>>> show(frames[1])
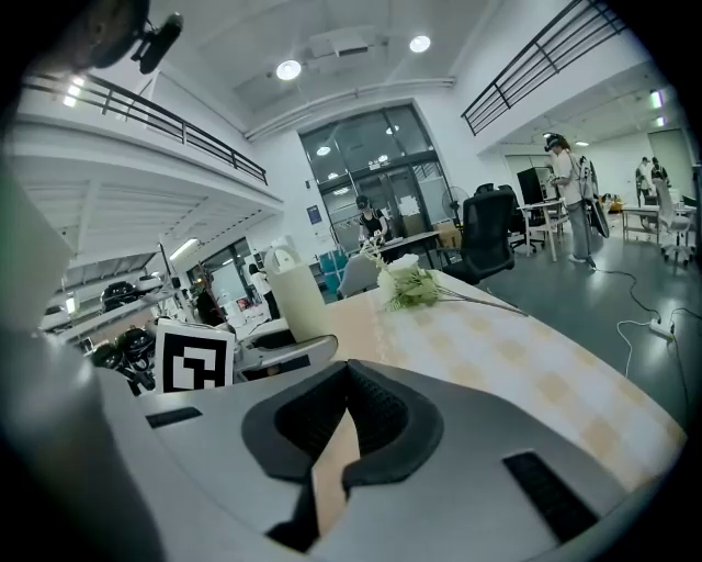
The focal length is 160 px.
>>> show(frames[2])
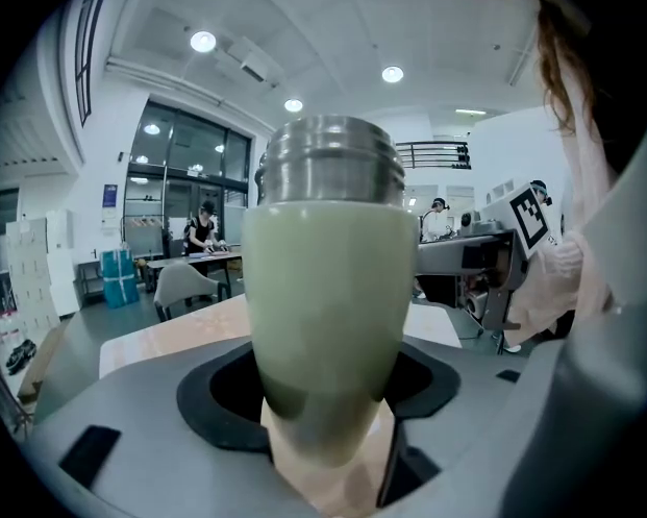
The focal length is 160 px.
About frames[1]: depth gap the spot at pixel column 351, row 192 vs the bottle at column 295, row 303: 12.9 ft
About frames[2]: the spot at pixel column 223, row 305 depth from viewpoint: 1.6 ft
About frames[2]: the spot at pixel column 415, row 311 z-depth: 1.5 ft
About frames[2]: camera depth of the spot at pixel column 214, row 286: 3.6 ft
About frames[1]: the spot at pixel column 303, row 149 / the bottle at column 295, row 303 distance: 16.8 ft
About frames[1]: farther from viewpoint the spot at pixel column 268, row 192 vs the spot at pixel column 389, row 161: the spot at pixel column 389, row 161
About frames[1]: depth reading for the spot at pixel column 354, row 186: 13.4 ft
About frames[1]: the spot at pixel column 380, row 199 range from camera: 13.7 ft
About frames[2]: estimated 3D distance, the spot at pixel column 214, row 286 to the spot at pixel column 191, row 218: 11.8 ft
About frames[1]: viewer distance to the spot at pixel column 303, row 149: 12.3 ft
